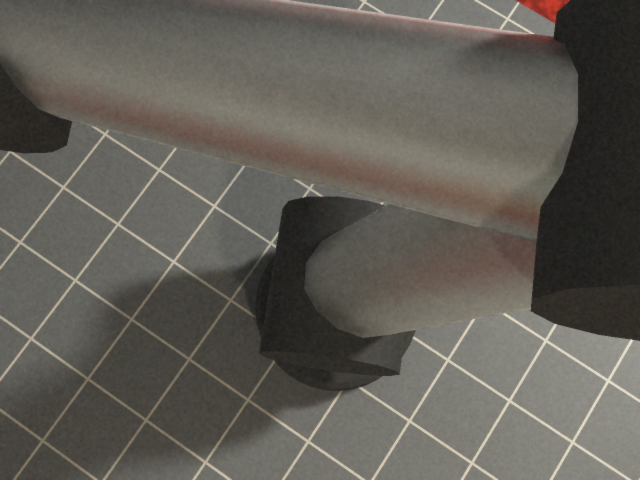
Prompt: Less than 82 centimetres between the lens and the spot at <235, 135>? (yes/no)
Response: yes

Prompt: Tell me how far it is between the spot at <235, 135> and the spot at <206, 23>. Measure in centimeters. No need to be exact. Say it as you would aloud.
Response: five centimetres

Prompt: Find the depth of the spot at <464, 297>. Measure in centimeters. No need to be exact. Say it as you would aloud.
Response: thirty-seven centimetres

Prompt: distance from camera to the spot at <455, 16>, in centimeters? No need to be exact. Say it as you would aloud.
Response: seventy-two centimetres

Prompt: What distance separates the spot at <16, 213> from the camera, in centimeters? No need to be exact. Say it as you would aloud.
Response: sixty-seven centimetres

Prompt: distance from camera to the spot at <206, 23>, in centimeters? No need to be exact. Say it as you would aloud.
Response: thirty-three centimetres

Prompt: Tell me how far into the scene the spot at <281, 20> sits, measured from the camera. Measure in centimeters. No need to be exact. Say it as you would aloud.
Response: thirty-two centimetres

